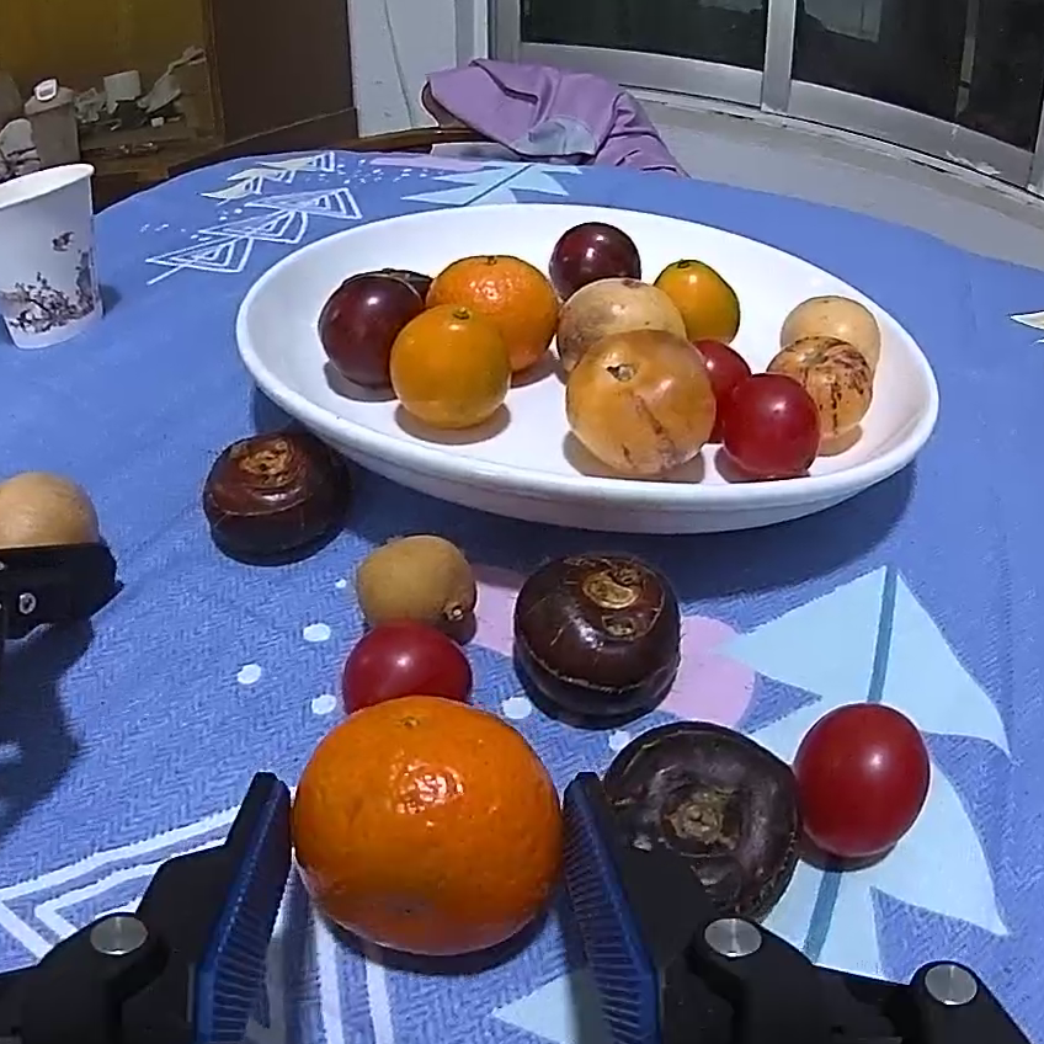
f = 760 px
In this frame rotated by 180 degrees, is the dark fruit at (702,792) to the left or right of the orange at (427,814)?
Left.
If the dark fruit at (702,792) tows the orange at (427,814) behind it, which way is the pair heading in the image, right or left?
Right.
